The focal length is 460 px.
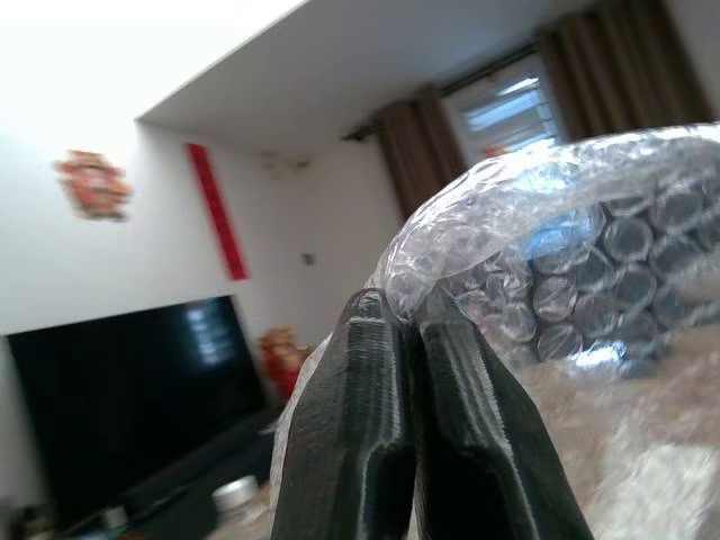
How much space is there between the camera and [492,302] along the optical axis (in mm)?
117

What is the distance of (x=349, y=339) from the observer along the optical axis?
0.071 meters

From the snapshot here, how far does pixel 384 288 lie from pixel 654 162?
0.076 meters

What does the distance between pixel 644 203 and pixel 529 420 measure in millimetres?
82

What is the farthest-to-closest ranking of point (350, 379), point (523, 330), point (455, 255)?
point (523, 330)
point (455, 255)
point (350, 379)

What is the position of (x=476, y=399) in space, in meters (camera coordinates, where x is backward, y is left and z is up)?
(-0.063, -0.015, -0.018)

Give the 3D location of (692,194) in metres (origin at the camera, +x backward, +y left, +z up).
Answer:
(-0.113, -0.081, 0.019)

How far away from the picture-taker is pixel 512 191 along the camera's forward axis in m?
0.110

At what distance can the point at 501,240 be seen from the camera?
0.360 ft

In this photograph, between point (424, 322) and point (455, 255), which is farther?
point (455, 255)

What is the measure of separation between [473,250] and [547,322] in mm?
38

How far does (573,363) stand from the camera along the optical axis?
12.8cm

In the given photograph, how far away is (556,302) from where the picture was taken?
0.410 feet

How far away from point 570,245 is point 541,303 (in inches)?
0.67

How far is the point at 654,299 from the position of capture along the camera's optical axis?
0.125m

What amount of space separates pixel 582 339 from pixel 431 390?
80mm

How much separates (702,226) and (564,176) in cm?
3.9

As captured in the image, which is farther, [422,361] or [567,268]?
[567,268]

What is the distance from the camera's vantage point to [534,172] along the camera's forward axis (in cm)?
11.0

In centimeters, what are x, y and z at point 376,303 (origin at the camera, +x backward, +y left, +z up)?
(-8.2, -0.2, -0.6)

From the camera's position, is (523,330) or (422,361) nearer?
(422,361)

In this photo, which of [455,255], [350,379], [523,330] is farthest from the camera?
[523,330]

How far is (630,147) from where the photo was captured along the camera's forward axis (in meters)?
0.110
